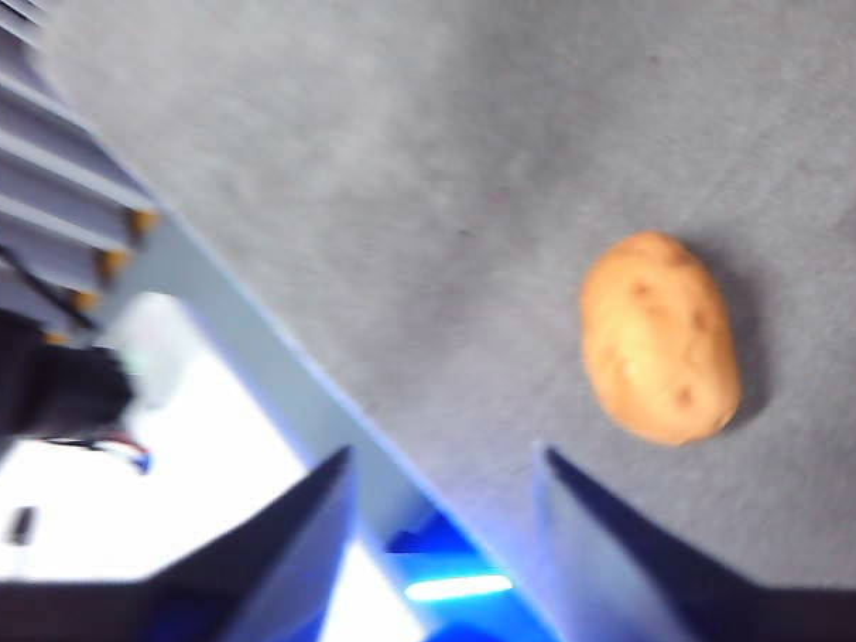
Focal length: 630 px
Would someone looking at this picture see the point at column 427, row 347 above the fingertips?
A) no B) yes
B) yes

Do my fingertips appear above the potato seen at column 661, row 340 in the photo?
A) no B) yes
A) no

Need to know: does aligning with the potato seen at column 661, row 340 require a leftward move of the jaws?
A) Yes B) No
B) No

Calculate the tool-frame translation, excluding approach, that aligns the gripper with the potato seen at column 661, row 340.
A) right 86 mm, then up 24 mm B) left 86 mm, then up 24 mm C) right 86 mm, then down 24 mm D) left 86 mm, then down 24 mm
C) right 86 mm, then down 24 mm

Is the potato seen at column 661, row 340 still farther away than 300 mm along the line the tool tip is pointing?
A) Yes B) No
B) No

